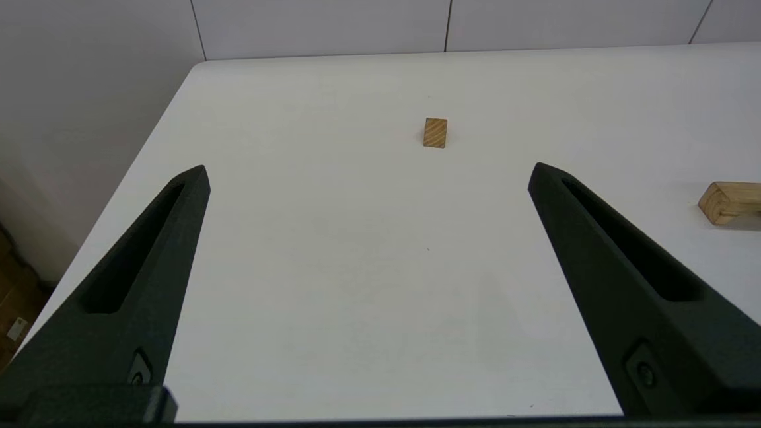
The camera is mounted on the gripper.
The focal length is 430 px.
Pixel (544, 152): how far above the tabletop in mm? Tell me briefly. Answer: It's 0 mm up.
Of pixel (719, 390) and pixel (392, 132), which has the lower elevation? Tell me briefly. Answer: Pixel (392, 132) is lower.
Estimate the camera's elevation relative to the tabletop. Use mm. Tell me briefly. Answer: The camera is at 289 mm.
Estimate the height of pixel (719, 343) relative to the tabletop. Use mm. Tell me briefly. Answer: It's 226 mm up.
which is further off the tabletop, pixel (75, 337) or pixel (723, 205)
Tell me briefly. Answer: It's pixel (75, 337).
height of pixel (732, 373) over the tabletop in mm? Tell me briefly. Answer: It's 226 mm up.
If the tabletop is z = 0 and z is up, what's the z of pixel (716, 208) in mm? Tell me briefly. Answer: It's 16 mm up.
